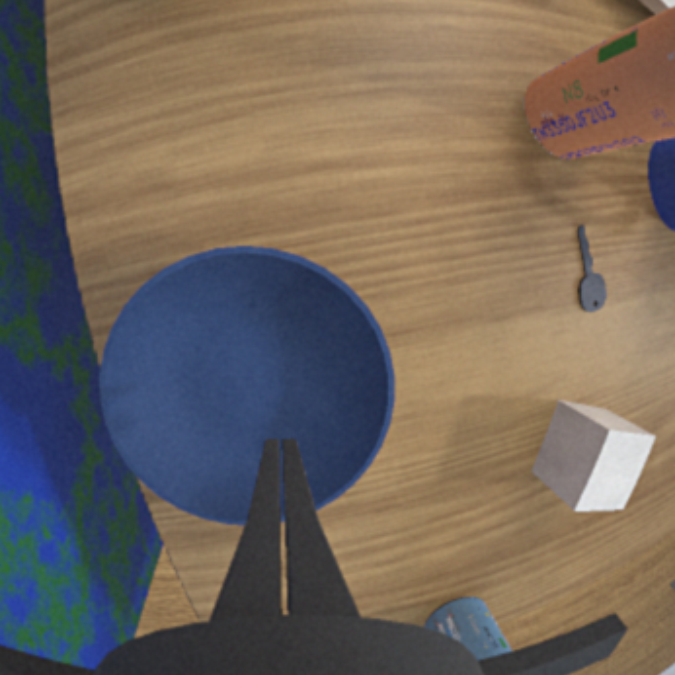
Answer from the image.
**Please report how much more distance separates the camera from the bowl seen at (244, 379) than from the can seen at (646, 88). (Unit: millimetres) A rough figure will do. Use a full sentence.**
The camera's distance to the bowl seen at (244, 379) is greater than its distance to the can seen at (646, 88) by 89 mm.

**Compute the norm of the vector from point (18, 527) to the bowl seen at (244, 379). (Unit: millimetres) A rough figure will do. Use a full sentence.**
Taking depth into account, point (18, 527) and the bowl seen at (244, 379) are 212 mm apart.

**From where this photo was taken, how far away is the key seen at (590, 279)? (Unit: millimetres) A rough figure will do. Use a full sentence.**
The key seen at (590, 279) sits 229 mm from the camera.

**The block seen at (592, 457) is how far from the camera? (Unit: millimetres) A rough figure will do. Use a full sentence.**
The block seen at (592, 457) is at a depth of 204 mm.

**How far does point (125, 198) lie from the point of view of this shot? (Unit: millimetres) A rough figure will do. Use a full sentence.**
The photo places point (125, 198) at a depth of 180 mm.

**Estimate the distance that separates the key seen at (590, 279) and the block seen at (592, 457). (Unit: millimetres) A rough figure will do. Use a full sentence.**
The actual distance between the key seen at (590, 279) and the block seen at (592, 457) is close to 106 mm.

**Work out how far point (502, 437) is from the camera's viewpoint. (Unit: millimetres) A rough figure will do. Use a full sentence.**
The distance between the camera and point (502, 437) comes out to 244 mm.

